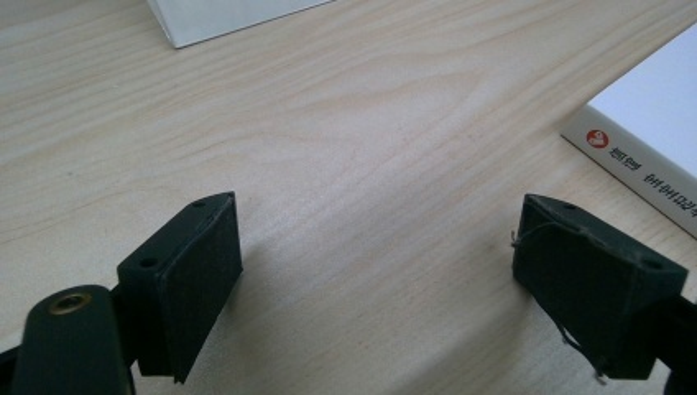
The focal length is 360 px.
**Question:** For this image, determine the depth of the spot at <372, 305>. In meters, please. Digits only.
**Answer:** 0.10

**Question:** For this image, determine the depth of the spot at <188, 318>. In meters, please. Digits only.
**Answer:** 0.07

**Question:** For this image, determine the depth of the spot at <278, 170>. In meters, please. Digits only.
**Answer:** 0.12

